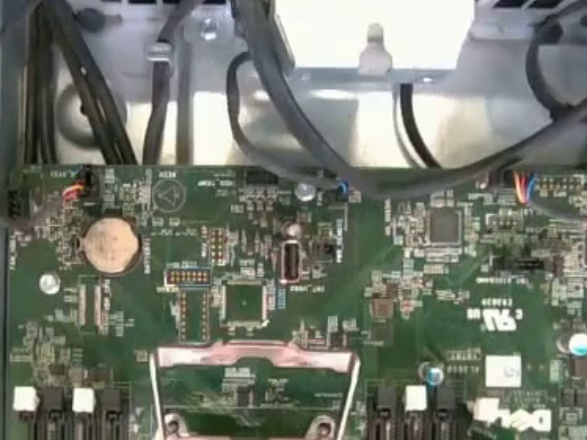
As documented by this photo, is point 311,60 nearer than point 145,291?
Yes

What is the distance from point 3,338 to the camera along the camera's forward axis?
0.22m

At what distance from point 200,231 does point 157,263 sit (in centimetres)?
1.9

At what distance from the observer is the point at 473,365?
233 millimetres

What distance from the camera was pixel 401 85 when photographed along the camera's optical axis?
0.25m

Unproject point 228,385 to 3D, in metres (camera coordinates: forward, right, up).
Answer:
(0.224, -0.024, -0.061)

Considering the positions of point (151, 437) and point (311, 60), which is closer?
point (311, 60)

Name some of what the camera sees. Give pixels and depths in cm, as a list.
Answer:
- cpu cover (261, 387): 22.5 cm

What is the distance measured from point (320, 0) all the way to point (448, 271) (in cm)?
11.9

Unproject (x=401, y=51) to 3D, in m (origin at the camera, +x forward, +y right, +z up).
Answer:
(0.156, 0.025, 0.040)

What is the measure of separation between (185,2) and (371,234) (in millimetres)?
109

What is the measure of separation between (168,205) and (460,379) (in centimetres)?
12.5

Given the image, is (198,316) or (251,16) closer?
(251,16)

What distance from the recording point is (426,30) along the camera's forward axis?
0.16 metres

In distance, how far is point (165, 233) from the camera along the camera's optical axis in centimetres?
22.7

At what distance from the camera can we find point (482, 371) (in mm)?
233

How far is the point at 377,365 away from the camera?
0.754ft

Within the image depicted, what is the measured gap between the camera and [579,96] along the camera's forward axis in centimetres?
26.1
